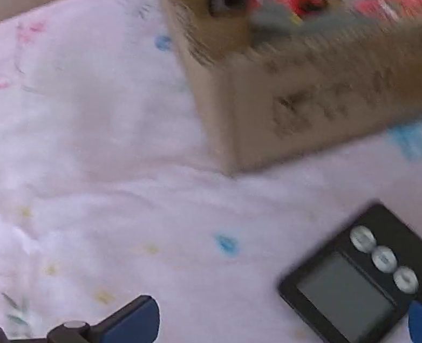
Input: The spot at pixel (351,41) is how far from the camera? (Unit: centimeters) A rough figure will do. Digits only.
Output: 16
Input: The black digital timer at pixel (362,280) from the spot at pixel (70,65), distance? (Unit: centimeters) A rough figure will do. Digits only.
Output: 26
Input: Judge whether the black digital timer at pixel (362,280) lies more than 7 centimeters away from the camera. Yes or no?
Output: Yes.
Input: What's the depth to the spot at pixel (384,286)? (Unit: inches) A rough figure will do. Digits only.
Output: 6
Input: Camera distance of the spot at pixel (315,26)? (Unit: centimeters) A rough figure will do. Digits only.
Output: 20
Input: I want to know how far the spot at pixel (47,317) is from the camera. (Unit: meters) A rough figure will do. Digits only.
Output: 0.18
